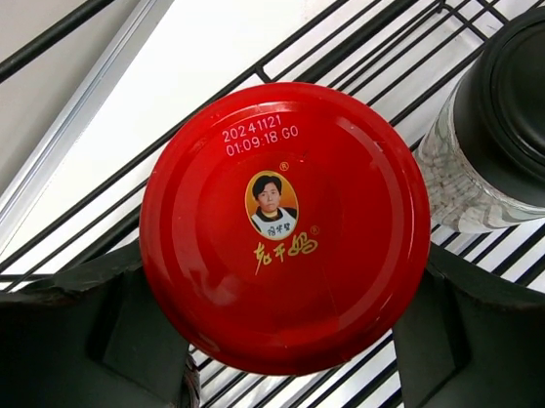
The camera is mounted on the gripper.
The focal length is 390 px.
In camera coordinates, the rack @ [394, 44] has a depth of 0.39 m.
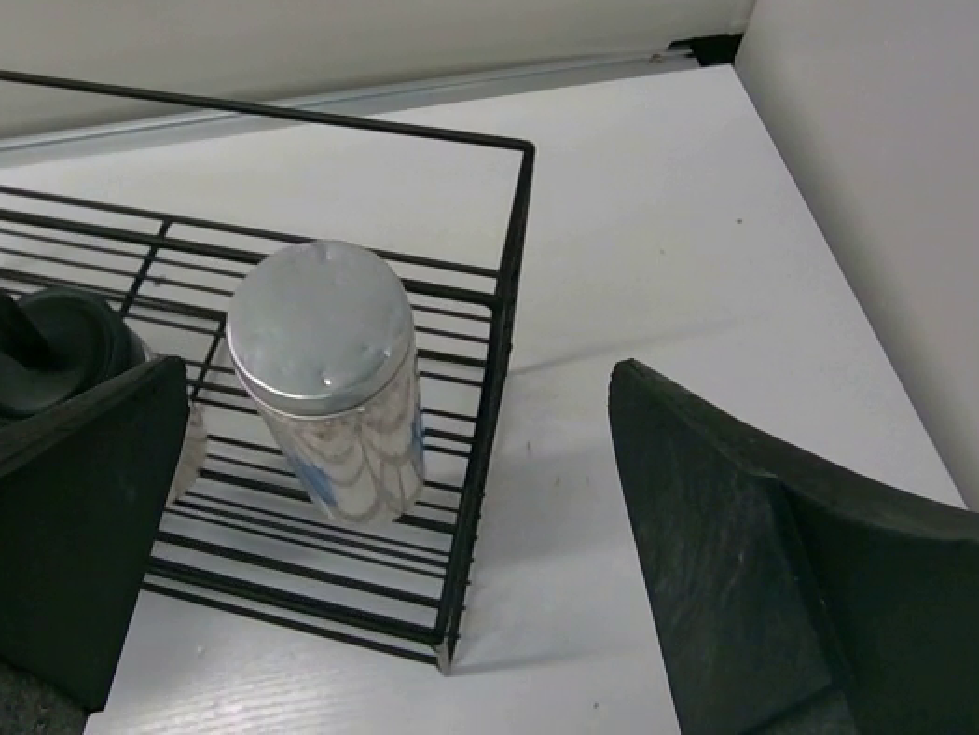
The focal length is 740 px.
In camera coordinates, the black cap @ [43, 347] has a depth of 0.26 m.
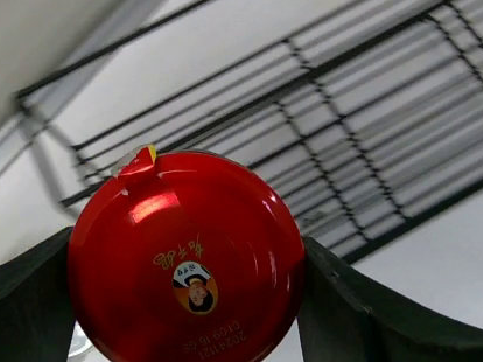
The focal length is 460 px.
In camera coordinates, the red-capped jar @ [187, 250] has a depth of 0.12 m.
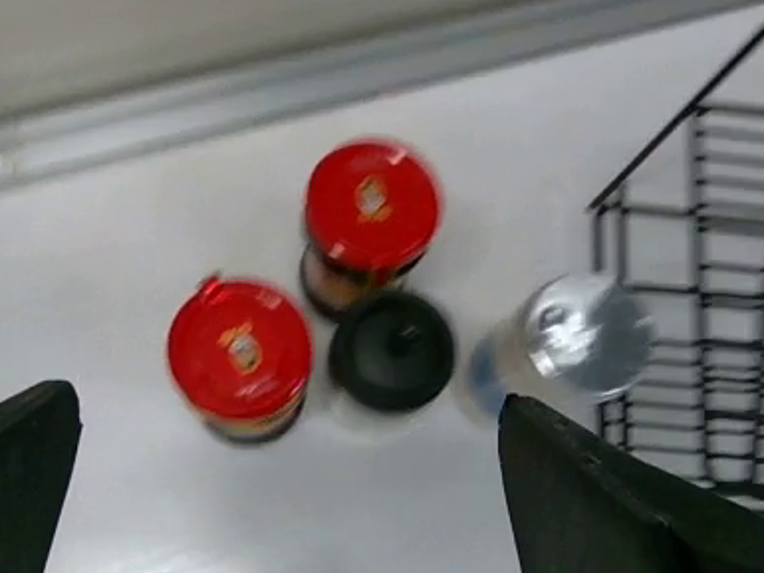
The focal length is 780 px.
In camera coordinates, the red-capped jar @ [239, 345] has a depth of 0.34 m.
